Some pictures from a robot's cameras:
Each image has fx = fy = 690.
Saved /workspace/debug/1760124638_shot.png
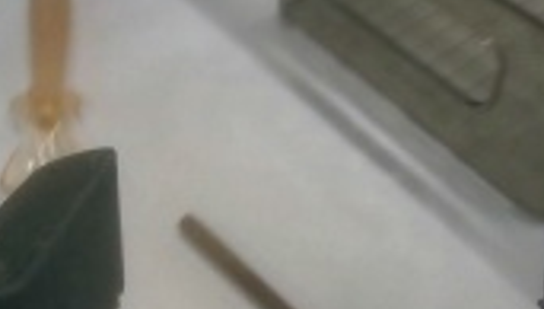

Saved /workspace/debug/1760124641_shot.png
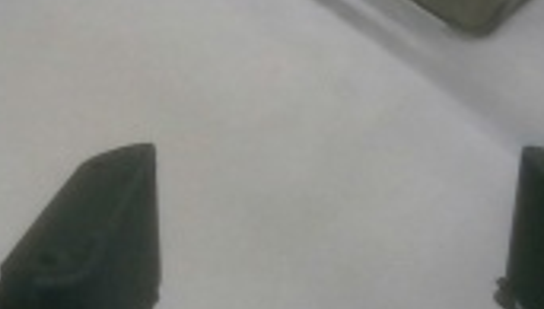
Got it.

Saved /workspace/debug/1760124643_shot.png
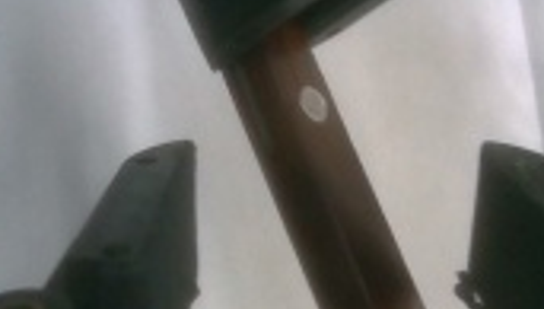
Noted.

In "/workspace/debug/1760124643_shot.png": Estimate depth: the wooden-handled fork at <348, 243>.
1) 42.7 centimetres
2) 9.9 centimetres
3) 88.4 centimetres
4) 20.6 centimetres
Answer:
2
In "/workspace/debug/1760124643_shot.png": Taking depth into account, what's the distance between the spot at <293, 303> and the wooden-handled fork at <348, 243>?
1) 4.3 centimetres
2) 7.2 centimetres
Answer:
2
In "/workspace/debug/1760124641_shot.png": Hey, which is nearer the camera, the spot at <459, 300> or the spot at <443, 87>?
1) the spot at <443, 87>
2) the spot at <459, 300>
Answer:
2
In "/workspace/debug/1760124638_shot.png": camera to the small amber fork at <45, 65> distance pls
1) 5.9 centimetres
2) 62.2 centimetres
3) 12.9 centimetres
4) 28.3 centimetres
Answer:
4
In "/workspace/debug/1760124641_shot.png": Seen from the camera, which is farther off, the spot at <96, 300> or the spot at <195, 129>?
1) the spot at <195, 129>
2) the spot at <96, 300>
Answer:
1
